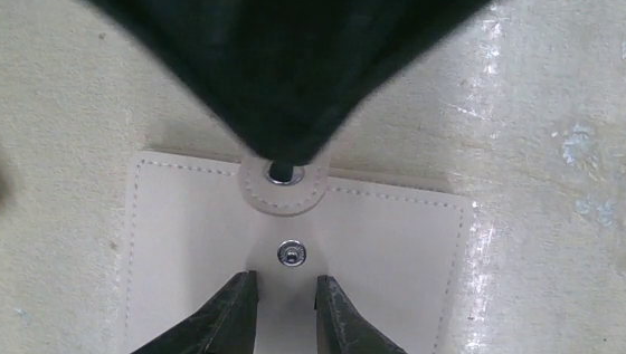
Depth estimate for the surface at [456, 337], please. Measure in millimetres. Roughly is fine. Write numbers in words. One hundred sixty-six millimetres
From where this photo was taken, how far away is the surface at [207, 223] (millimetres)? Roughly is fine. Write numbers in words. One hundred sixty-one millimetres
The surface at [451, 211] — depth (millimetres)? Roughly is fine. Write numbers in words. One hundred fifty-nine millimetres
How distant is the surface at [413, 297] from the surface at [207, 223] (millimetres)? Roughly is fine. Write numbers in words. Seventy-five millimetres
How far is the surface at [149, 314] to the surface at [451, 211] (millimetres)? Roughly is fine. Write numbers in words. One hundred ten millimetres
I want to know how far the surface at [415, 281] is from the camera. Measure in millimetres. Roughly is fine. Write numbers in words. One hundred sixty-three millimetres
